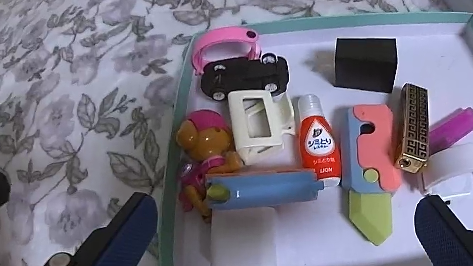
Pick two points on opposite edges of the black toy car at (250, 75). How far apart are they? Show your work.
Physical size ~ 7.6 cm
Edges: (200, 81), (288, 72)
Size in the image = sqrt((288 - 200)**2 + (81 - 72)**2) = 88 px
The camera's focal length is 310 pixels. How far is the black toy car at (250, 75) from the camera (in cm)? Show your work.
Depth = focal length * physical size / size in the image = 310 * 7.6 / 88 = 26.8 cm
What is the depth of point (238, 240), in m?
0.182
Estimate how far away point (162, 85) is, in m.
0.299
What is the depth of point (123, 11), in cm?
37.5
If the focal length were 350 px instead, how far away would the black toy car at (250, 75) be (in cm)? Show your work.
Depth = focal length * physical size / size in the image = 350 * 7.6 / 88 = 30.2 cm
